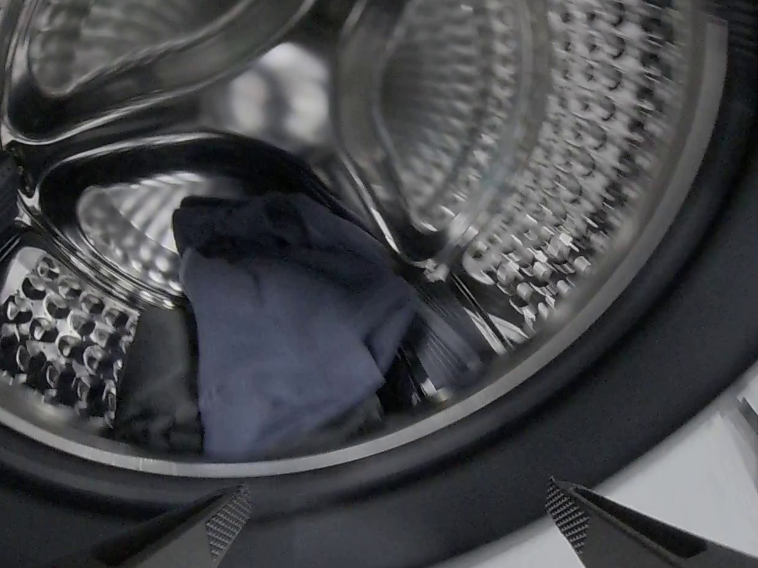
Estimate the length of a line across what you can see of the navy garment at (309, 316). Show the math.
Real size ≈ 12.6 cm
Endpoints: (197, 332), (414, 302)
Size in pixels = √((414 - 197)² + (332 - 302)²) = 219 px
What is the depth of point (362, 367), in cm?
17.3
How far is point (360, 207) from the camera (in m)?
0.291
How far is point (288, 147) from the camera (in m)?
0.229
